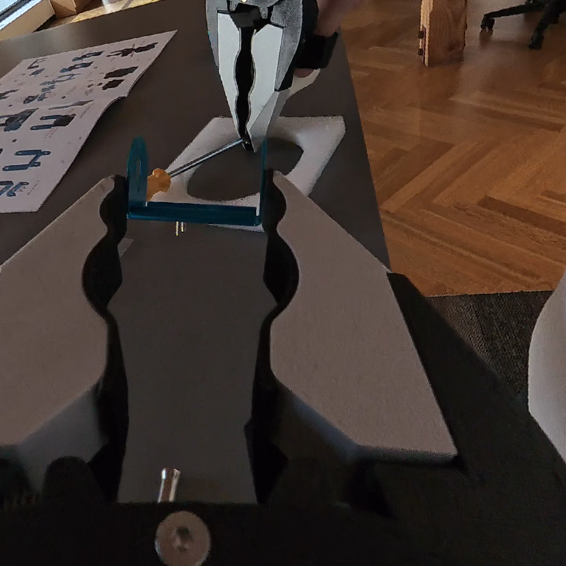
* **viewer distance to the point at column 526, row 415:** 0.078 meters
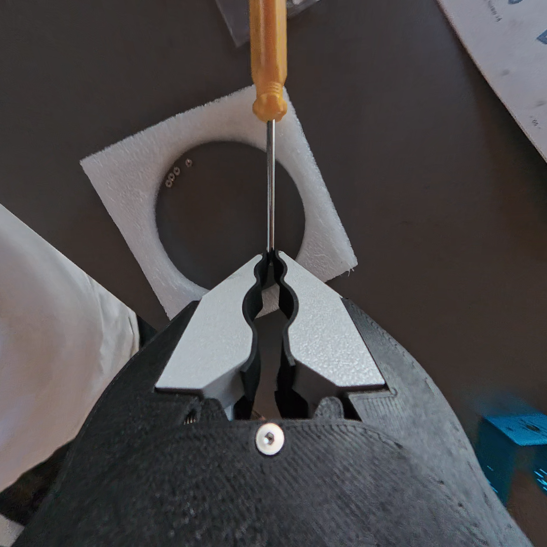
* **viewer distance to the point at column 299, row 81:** 0.141 meters
